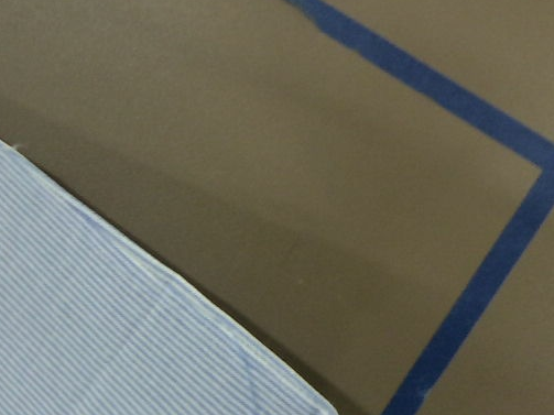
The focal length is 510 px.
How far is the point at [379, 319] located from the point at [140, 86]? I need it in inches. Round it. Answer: 5 in
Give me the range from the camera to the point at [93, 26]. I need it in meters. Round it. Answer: 0.20 m
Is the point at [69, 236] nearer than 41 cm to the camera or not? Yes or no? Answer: Yes
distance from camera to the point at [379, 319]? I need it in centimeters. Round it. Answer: 19 cm
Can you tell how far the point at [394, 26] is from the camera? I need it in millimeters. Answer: 188 mm
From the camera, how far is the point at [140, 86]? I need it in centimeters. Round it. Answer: 20 cm
